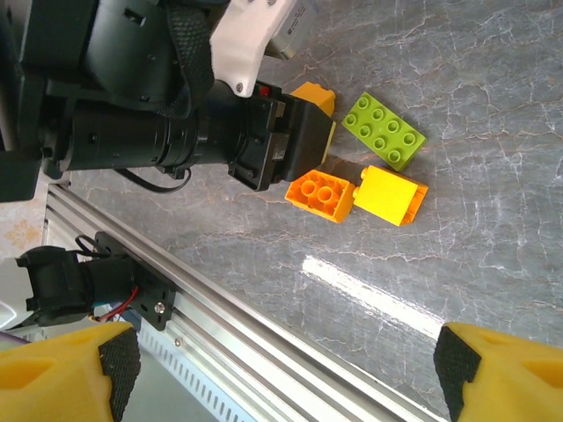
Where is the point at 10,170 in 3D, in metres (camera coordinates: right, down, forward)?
(-0.110, -0.015, 0.137)

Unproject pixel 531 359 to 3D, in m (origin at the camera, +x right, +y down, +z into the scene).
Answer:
(0.050, 0.031, 0.070)

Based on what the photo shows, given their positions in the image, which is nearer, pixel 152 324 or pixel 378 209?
pixel 378 209

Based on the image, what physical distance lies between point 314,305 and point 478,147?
7.45 inches

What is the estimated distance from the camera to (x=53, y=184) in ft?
2.168

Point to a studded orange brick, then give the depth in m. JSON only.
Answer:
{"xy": [320, 195], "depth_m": 0.277}

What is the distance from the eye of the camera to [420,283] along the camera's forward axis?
263 mm

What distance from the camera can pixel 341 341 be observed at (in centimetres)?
30.3

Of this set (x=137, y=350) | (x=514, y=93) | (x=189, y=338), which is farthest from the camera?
(x=189, y=338)

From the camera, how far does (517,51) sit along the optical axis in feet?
0.730

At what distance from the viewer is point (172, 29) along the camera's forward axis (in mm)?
124

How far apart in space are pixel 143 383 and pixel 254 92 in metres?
0.463

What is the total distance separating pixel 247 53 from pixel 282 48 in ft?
0.085

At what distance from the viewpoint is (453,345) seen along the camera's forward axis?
0.276 feet

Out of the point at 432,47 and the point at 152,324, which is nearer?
the point at 432,47

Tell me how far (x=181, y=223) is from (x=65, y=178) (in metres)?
0.368

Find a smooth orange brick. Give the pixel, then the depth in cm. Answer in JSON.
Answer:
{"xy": [391, 193], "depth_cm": 24.2}

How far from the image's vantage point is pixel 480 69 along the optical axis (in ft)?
0.771

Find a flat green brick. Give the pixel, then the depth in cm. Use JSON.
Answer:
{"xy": [383, 131], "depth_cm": 26.7}

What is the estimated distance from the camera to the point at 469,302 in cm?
24.3
